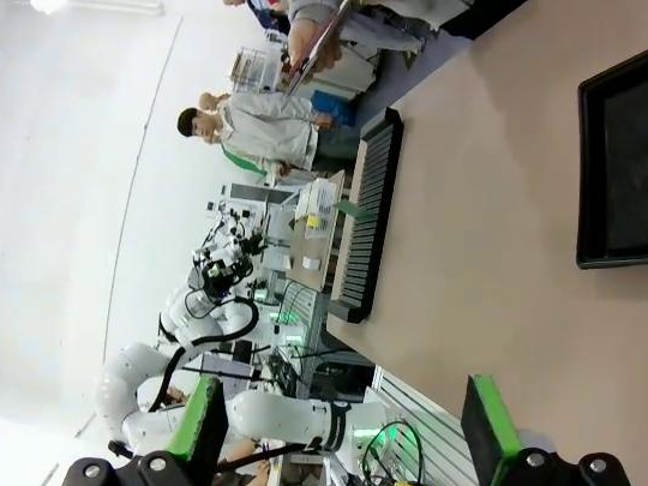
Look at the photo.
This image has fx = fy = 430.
Query: Camera-to-rack seen at <367, 213> range? Give it in inches. Tell me briefly.
Result: Roughly 38.7 inches from the viewpoint.
Query: Which is farther out, the tray seen at <641, 153> or the spot at pixel <330, 240>? Tell me briefly.
Result: It's the spot at pixel <330, 240>.
Query: How long would a straight line from the rack seen at <367, 213> to the spot at pixel <475, 243> be? Give it in inches. Tell me briefly.
Result: Close to 16.9 inches.
Query: What distance separates the spot at pixel <489, 106> from the camera? Give it in inches. Tell me briefly.
Result: 23.3 inches or so.
Query: What's the range from the camera to the spot at pixel <88, 3>? Give it in inches. Tell me briefly.
Result: That's 186.2 inches.
